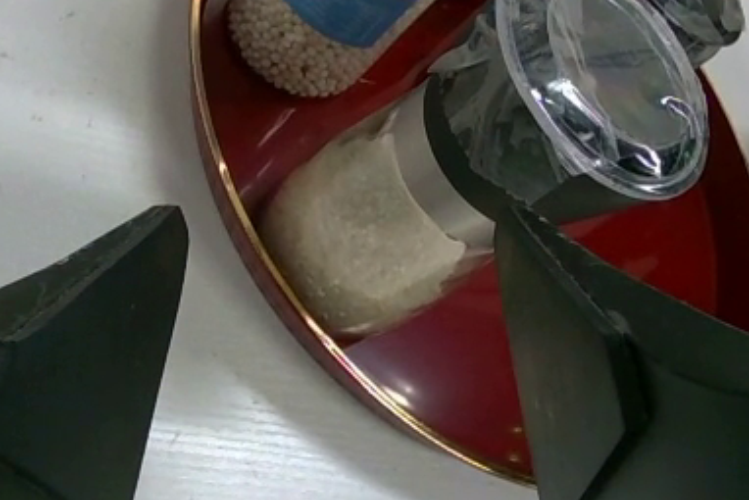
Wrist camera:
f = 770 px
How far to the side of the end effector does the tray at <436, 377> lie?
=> 3.1 cm to the right
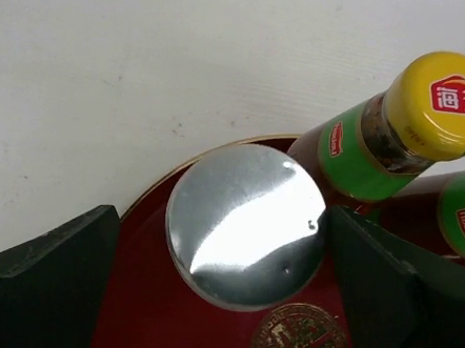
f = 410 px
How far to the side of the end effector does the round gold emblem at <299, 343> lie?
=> 4.9 cm to the right
